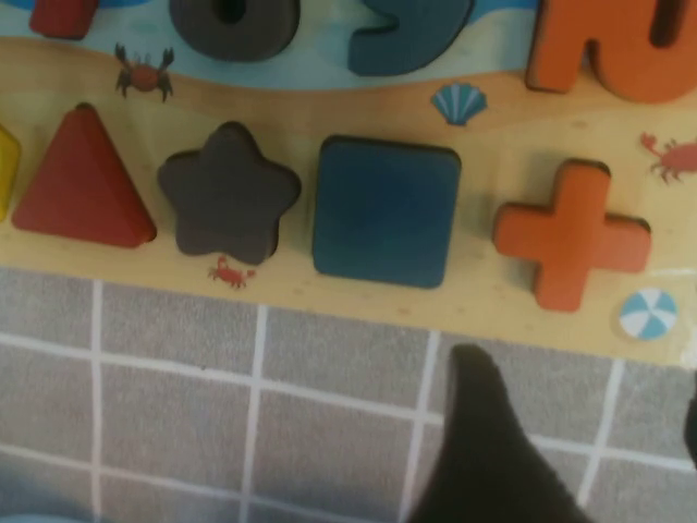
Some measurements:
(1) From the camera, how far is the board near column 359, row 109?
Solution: 16.9 cm
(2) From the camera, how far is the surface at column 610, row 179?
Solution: 15.8 cm
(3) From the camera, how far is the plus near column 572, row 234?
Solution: 16.1 cm
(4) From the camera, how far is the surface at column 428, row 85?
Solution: 16.3 cm
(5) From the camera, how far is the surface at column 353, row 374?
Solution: 19.4 cm
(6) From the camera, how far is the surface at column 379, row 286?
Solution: 18.2 cm
